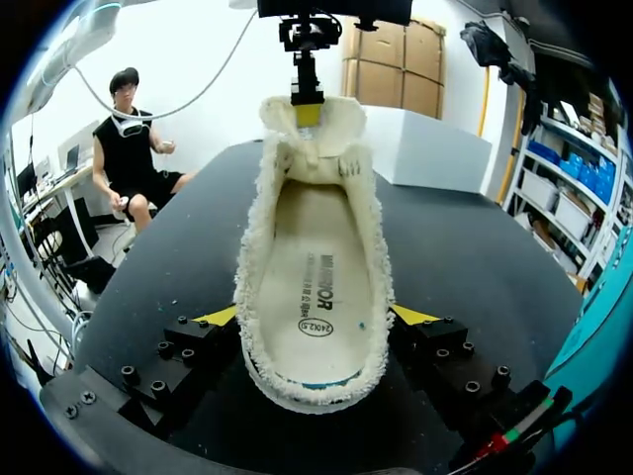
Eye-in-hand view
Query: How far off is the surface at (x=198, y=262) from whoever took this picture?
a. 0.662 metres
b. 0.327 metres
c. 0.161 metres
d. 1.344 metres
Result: c
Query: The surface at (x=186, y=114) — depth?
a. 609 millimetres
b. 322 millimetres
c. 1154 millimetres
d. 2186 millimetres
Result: c
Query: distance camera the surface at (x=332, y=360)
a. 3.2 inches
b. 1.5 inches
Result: a
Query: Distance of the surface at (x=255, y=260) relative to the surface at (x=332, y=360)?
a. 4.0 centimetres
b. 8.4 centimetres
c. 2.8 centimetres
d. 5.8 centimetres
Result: d
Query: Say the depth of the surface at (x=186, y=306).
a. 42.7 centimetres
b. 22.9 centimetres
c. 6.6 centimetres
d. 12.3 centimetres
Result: d
